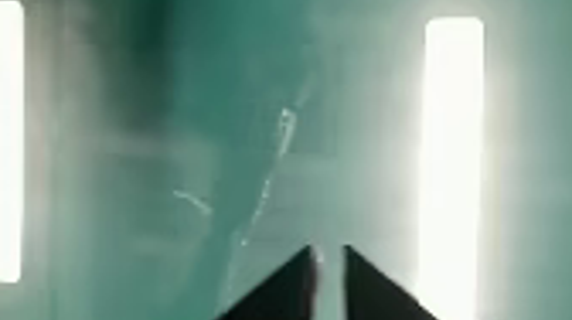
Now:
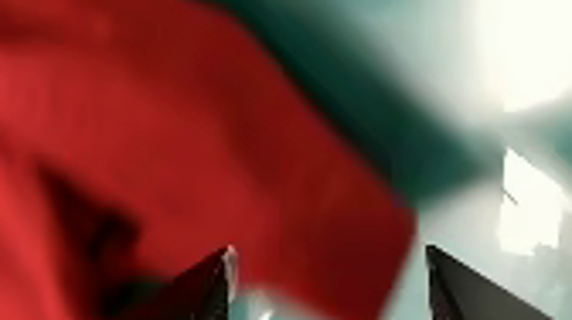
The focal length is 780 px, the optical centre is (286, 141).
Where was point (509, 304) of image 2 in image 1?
on the gripper
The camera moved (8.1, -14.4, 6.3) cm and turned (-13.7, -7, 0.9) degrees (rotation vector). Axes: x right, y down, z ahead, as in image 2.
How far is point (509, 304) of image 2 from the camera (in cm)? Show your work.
Match in image 1: it moves with the camera, so can't triangulate
Estimated depth ≈ 13.3 cm
